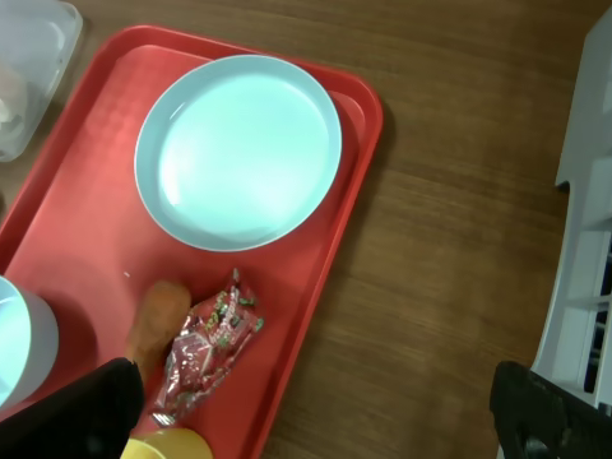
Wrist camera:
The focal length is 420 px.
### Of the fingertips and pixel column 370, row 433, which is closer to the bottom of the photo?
Pixel column 370, row 433.

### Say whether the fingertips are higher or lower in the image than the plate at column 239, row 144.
Lower.

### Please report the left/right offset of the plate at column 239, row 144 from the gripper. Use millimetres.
Left: 70 mm.

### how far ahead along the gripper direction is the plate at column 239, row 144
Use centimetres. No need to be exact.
About 30 cm.

